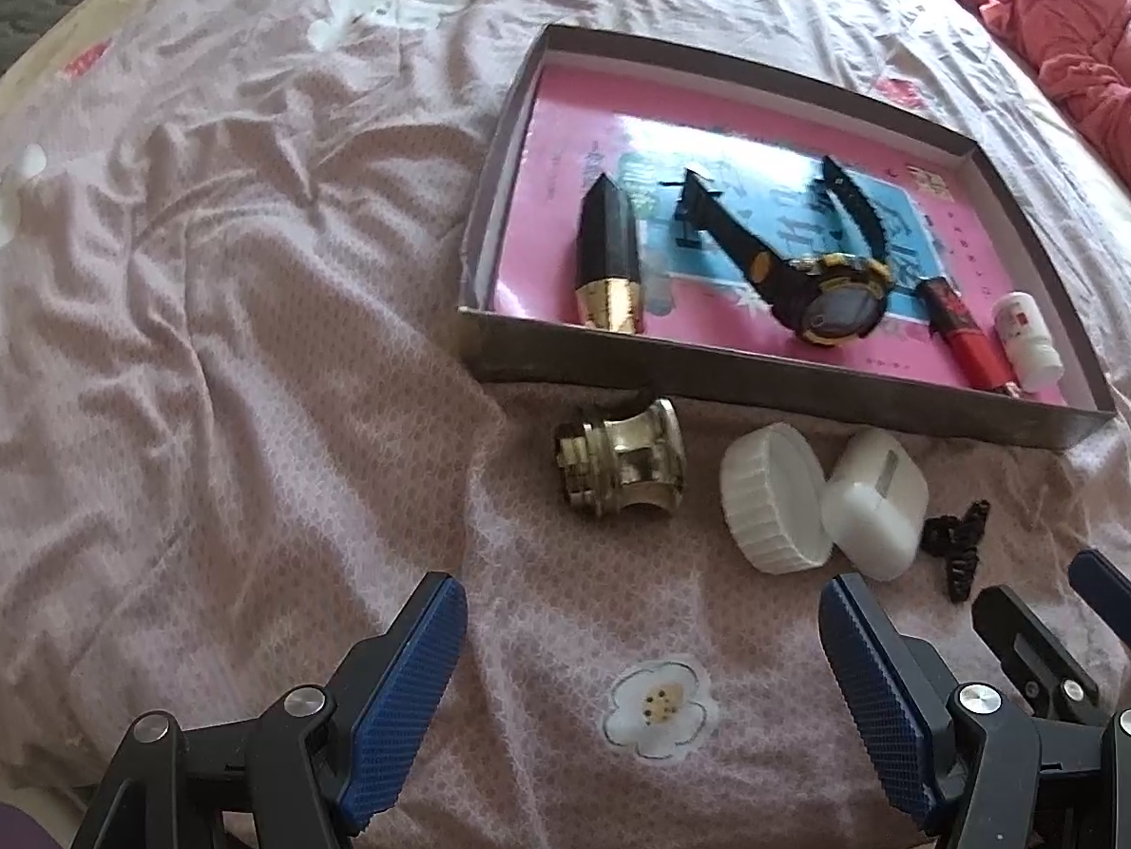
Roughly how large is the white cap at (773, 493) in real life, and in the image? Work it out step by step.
Actual span ≈ 4.7 cm
Opposite edges: (762, 428), (788, 571)
Apparent span = √((788 - 762)² + (571 - 428)²) = 145 px
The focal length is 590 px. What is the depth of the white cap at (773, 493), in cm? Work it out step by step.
Distance from the camera = focal length · actual span / apparent span = 590 · 4.7 / 145 = 19.1 cm
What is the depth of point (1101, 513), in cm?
24.2
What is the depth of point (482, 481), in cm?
17.2
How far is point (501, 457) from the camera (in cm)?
18.0
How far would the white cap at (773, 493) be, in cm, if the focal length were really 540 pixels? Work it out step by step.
Distance from the camera = focal length · actual span / apparent span = 540 · 4.7 / 145 = 17.5 cm
